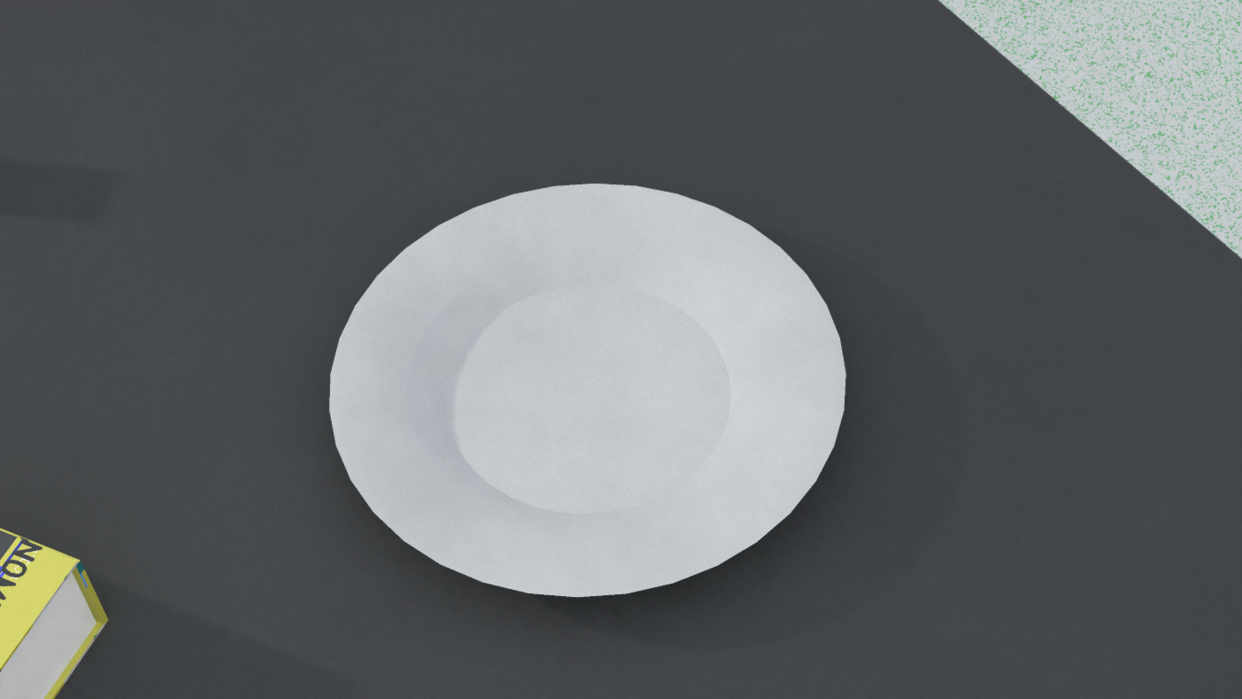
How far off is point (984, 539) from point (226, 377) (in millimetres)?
231

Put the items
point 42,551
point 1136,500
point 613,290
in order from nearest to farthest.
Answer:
point 42,551
point 1136,500
point 613,290

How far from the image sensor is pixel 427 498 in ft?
1.803

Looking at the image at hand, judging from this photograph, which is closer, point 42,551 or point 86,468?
point 42,551

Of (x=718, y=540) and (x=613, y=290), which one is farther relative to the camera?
(x=613, y=290)

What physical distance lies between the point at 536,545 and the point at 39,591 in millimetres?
132

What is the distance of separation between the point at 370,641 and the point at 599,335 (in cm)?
12.0

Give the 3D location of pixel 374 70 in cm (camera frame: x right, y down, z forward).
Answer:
(-8.5, -9.6, 67.3)

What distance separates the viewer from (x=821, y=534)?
55.2 centimetres

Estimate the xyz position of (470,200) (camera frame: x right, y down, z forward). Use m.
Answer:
(-0.049, -0.049, 0.635)

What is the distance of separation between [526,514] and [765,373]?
0.273 feet

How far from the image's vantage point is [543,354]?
0.590 m

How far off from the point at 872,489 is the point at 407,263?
15.8 cm

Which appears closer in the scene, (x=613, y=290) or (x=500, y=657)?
(x=500, y=657)

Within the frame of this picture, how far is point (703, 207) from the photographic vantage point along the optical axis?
61.1 centimetres

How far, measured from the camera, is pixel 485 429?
0.573 m

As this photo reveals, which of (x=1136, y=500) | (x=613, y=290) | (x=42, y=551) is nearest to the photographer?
(x=42, y=551)

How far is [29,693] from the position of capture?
51.8 centimetres

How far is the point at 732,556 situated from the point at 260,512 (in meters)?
0.138

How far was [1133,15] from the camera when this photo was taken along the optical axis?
1.942 metres

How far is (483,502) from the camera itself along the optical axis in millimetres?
552

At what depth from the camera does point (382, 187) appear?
63.9 cm

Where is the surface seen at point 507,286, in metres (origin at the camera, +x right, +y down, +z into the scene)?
(-0.035, -0.020, 0.603)
